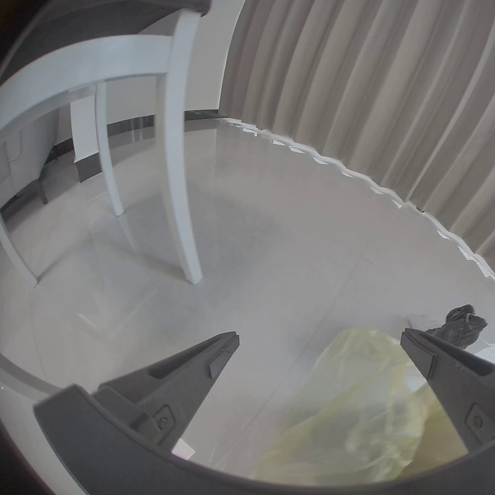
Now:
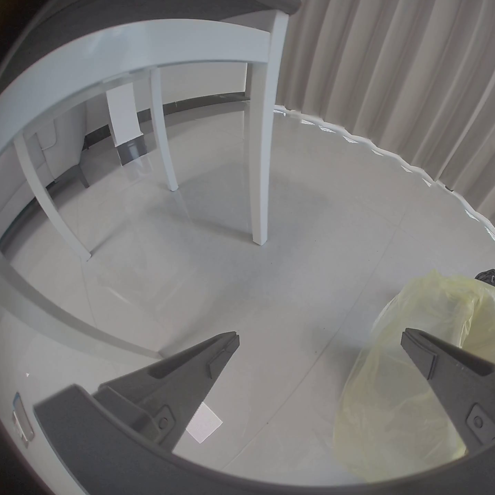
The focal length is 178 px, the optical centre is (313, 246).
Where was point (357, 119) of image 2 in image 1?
[327, 139]
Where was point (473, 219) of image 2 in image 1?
[446, 239]
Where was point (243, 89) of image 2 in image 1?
[216, 106]
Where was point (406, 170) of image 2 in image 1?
[376, 192]
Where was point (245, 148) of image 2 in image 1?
[203, 168]
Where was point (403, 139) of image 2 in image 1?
[373, 159]
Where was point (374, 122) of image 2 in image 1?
[345, 141]
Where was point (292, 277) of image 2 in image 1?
[226, 323]
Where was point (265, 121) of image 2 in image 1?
[169, 145]
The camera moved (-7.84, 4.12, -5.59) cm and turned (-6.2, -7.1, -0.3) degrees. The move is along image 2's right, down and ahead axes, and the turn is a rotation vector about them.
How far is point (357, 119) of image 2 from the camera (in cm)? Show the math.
Match in image 1: (327, 139)
Lens distortion: too large to triangulate
Depth ≈ 103.4 cm
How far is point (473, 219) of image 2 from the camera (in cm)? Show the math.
Match in image 1: (446, 239)
Lens distortion: too large to triangulate
Depth ≈ 87.2 cm
